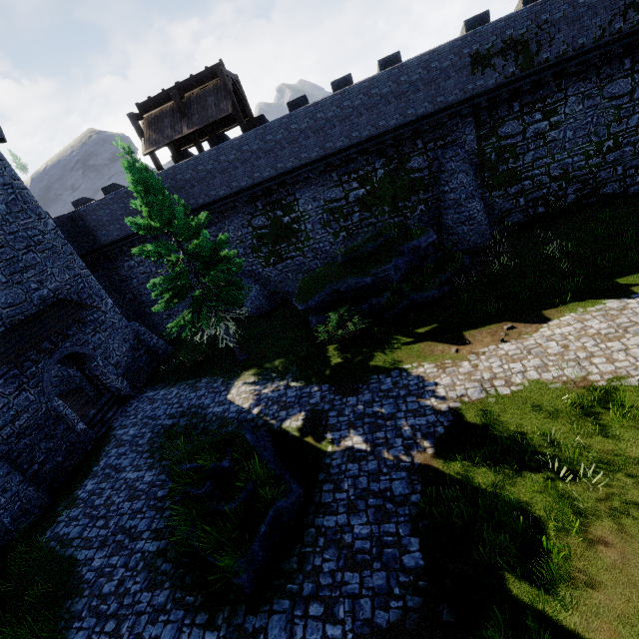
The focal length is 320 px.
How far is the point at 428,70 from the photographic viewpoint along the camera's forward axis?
15828 mm

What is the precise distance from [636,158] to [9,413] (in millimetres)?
32888

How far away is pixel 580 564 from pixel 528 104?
65.4 feet

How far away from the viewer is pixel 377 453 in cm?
941

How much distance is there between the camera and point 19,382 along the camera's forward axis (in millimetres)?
13789

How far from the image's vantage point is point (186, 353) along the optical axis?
18.5 m

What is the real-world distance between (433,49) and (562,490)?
18.8 m

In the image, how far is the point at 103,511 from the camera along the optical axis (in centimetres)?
1137

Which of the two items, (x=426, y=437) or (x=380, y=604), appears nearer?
(x=380, y=604)

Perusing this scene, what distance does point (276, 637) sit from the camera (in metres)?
6.26

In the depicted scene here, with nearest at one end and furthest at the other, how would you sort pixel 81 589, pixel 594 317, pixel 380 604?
pixel 380 604
pixel 81 589
pixel 594 317

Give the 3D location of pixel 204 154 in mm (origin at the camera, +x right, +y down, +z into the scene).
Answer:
(-6672, -9560, 18484)

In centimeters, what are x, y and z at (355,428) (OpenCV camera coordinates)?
(119, 358, 1047)

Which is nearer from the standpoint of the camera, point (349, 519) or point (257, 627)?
point (257, 627)

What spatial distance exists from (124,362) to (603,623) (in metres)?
21.5

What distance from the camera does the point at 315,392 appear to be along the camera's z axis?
12.6 meters

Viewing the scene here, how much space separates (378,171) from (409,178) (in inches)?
73.6

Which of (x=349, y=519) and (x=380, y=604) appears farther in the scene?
(x=349, y=519)

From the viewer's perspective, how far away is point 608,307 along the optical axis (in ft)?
36.7

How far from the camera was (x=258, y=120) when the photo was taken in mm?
21125

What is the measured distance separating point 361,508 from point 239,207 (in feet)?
59.6

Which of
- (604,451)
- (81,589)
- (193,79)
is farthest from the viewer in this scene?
(193,79)

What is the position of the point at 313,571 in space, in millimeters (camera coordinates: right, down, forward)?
(-143, 5573, 7062)
